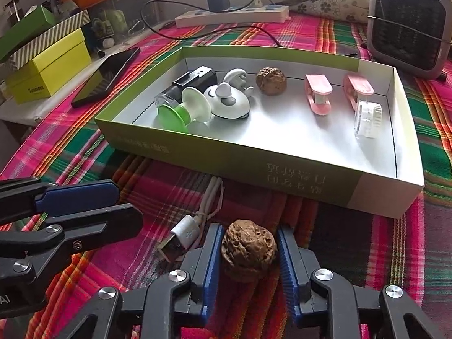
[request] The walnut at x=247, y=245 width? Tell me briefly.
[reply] Measured across, the walnut at x=247, y=245 comes to 0.024 m.
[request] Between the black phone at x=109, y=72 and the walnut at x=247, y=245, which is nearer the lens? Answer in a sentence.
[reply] Comparing the walnut at x=247, y=245 with the black phone at x=109, y=72, the nearer to the camera is the walnut.
